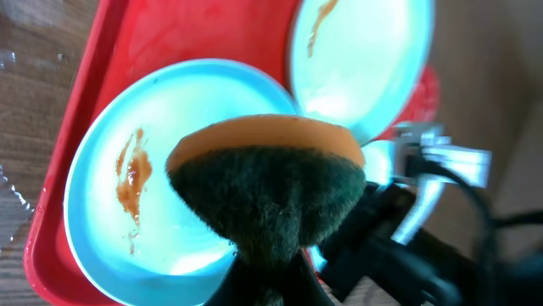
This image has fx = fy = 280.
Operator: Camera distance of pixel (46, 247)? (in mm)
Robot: Around 160 mm
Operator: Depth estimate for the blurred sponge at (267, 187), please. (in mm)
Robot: Around 70 mm
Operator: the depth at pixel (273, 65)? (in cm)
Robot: Around 22.9 cm
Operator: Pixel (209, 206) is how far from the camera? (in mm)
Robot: Around 74 mm
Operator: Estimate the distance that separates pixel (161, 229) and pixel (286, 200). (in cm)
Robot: Around 16.4 cm
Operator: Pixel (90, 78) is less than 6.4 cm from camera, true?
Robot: No
